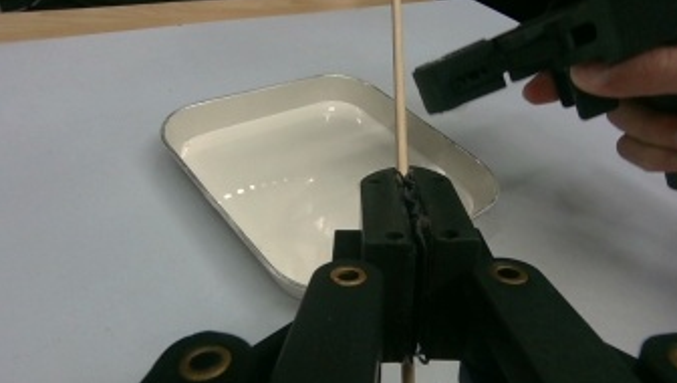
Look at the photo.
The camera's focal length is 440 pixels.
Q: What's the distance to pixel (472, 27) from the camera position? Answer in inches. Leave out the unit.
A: 19.7
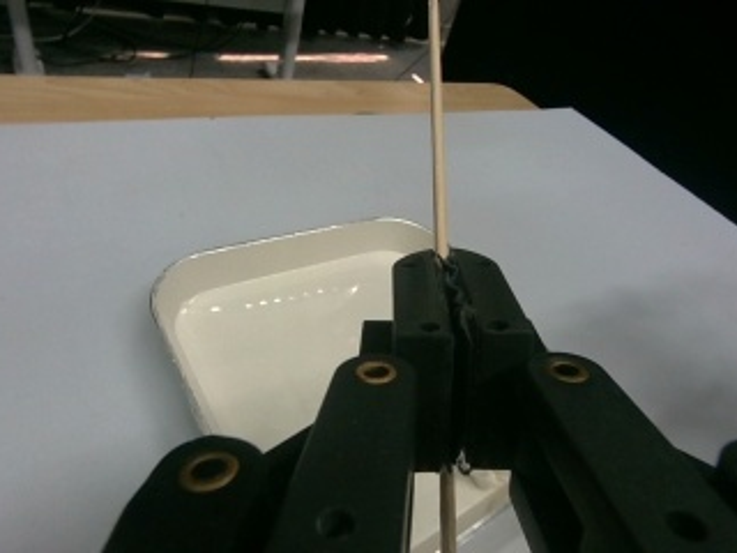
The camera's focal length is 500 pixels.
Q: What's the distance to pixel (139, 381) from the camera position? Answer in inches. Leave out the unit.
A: 7.5
